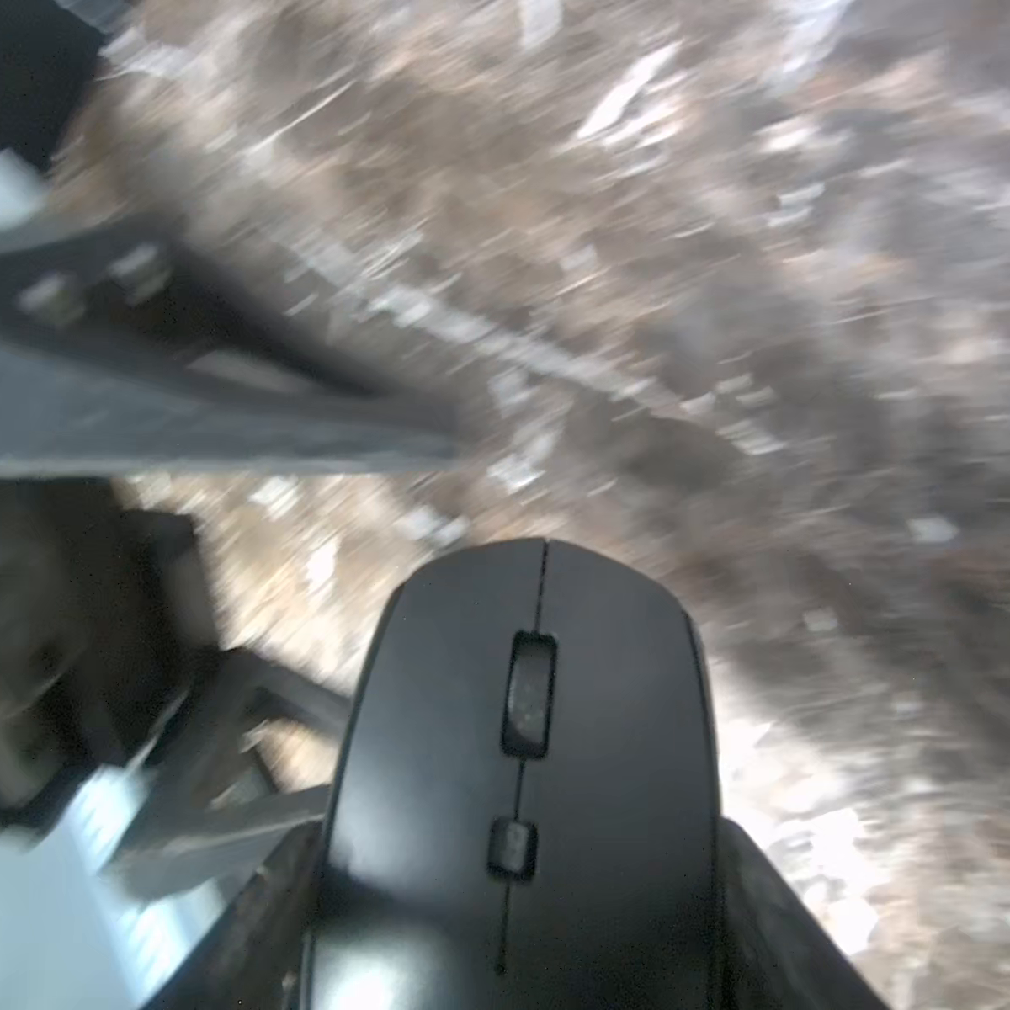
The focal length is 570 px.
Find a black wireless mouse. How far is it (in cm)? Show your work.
Pixel: (527, 808)
Opposite edges: (337, 775), (716, 775)
Size in the image = 716 - 337 = 379 px
Real size ≈ 5.9 cm
Distance = focal length × real size / size in the image = 570 × 5.9 / 379 = 8.9 cm
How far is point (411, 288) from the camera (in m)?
0.274
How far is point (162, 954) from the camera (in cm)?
29.4
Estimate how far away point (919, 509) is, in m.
0.173
